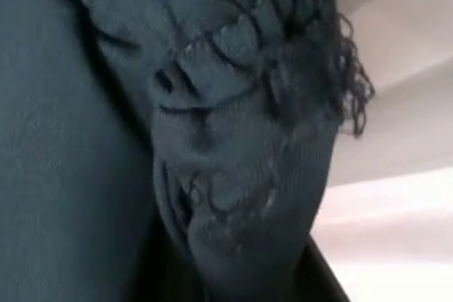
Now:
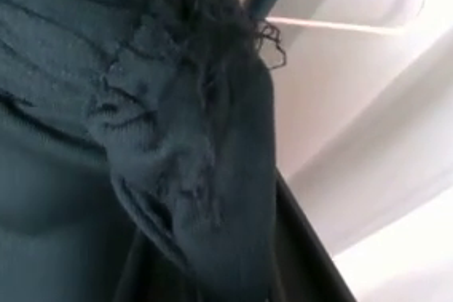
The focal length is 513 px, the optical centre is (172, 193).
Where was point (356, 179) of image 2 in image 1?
out of view
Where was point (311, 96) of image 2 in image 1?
out of view
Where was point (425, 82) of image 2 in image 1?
out of view
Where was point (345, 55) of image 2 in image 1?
out of view
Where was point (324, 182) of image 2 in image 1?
out of view
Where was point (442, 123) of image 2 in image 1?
out of view
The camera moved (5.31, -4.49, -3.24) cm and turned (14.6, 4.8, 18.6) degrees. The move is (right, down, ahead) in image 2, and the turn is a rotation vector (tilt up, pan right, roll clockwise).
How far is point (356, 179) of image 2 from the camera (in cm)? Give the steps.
Match in image 1: out of view, so can't triangulate
Depth ≈ 66.4 cm
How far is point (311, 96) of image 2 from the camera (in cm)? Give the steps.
Match in image 1: out of view, so can't triangulate
Depth ≈ 65.6 cm
